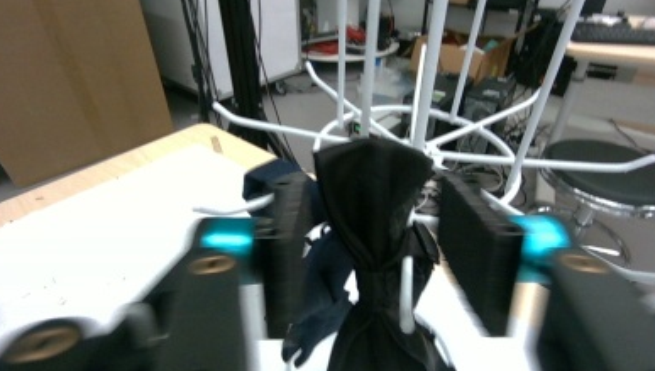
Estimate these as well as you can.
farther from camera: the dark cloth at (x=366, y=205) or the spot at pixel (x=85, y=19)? the spot at pixel (x=85, y=19)
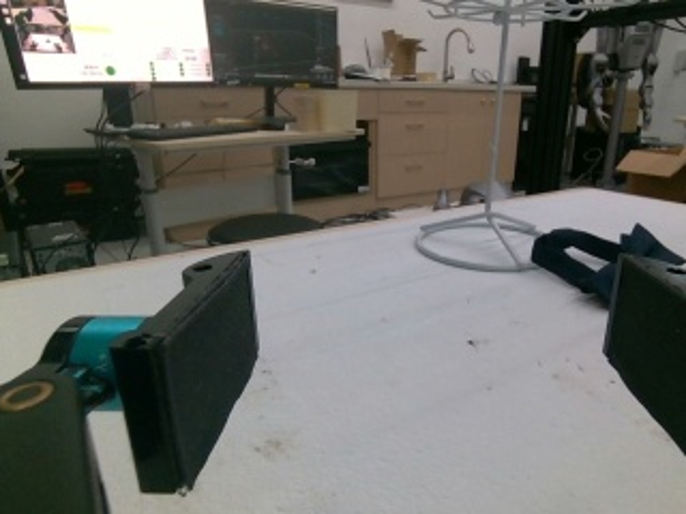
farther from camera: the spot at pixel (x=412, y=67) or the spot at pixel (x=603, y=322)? the spot at pixel (x=412, y=67)
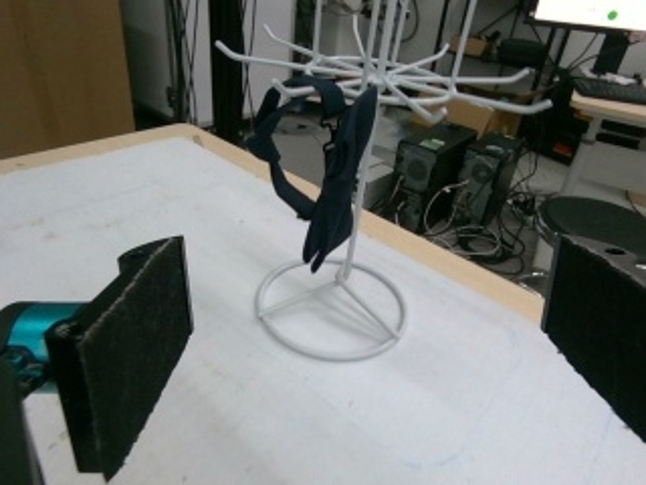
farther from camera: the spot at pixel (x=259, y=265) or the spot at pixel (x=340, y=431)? the spot at pixel (x=259, y=265)
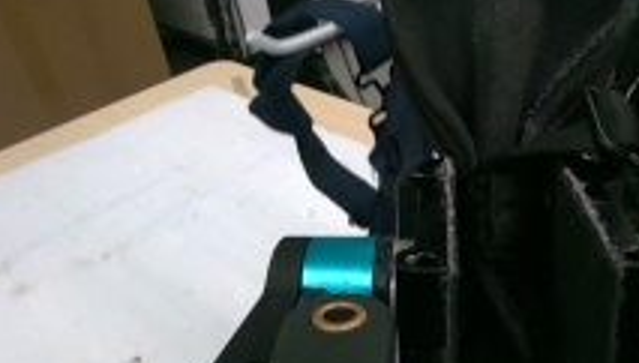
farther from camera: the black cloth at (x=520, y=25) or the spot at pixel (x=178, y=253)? the spot at pixel (x=178, y=253)
